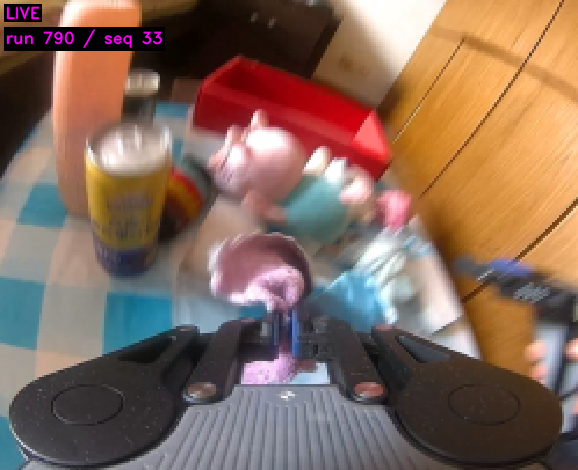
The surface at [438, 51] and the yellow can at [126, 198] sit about 129.0 centimeters from each other.
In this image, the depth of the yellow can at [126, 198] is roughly 13.1 centimeters.
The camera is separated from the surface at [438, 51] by 88.4 centimeters.
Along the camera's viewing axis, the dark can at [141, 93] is 20.9 centimeters out.
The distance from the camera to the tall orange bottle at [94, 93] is 13.0 centimeters.
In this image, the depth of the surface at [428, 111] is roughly 89.8 centimeters.
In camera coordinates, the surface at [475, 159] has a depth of 62.3 centimeters.
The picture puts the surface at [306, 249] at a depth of 27.2 centimeters.
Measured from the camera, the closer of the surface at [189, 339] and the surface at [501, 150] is the surface at [189, 339].
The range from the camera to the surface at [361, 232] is 34.5 centimeters.
